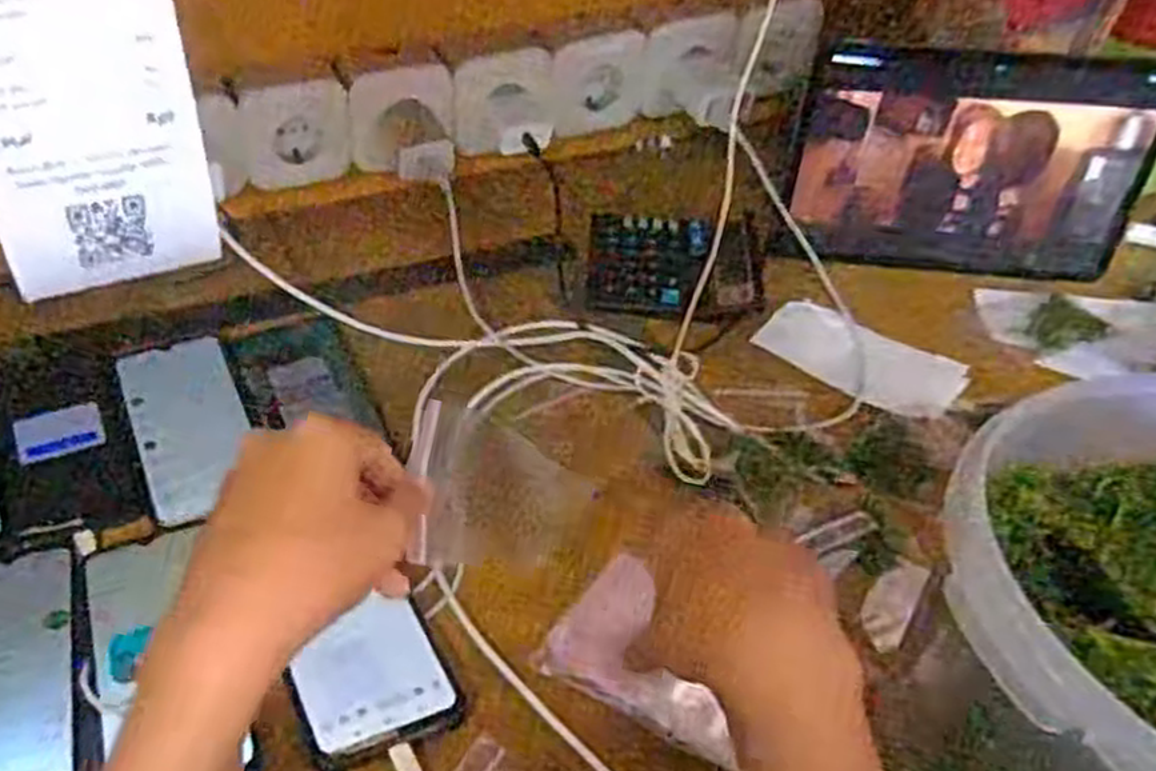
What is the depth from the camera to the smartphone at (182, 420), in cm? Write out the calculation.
Edges: (154, 348), (200, 520)
Real size across the view ≈ 11.6 cm
Apparent size = √((200 - 154)² + (520 - 348)²) = 178 px
Focal length ≈ 980 px
Depth = focal length · real size / apparent size = 980 · 11.6 / 178 = 63.9 cm
